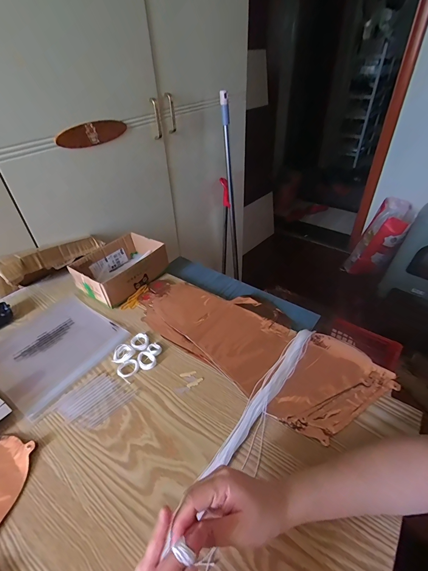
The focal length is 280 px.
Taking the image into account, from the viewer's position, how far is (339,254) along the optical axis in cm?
229.7

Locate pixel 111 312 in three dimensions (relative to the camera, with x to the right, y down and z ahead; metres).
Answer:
(-0.217, 0.057, 0.604)

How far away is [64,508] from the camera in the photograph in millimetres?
343

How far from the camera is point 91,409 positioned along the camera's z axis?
439mm

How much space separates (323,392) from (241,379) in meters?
0.129

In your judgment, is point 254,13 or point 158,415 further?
point 254,13

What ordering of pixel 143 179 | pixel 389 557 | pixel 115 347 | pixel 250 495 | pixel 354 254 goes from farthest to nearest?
pixel 354 254, pixel 143 179, pixel 115 347, pixel 389 557, pixel 250 495

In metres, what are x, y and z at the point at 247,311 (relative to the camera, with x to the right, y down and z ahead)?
(0.070, 0.055, 0.600)

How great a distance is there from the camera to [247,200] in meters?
2.487

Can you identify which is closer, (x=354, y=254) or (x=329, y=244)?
(x=354, y=254)

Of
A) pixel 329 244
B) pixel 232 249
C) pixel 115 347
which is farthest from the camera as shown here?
pixel 329 244

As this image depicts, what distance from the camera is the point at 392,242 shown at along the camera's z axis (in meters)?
1.868

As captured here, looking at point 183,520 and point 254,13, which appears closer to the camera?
point 183,520

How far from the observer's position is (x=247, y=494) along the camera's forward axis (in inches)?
10.27

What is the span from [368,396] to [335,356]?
0.080 meters

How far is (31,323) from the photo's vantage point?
0.589m

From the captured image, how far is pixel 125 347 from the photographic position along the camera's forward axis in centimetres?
52.1

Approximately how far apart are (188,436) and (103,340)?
24.7 centimetres

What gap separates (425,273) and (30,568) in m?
2.380

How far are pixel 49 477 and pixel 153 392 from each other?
6.49 inches

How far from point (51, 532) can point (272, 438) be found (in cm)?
28.6

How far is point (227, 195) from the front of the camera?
3.798 feet

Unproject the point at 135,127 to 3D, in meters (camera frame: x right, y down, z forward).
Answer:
(-0.220, -0.441, 0.796)
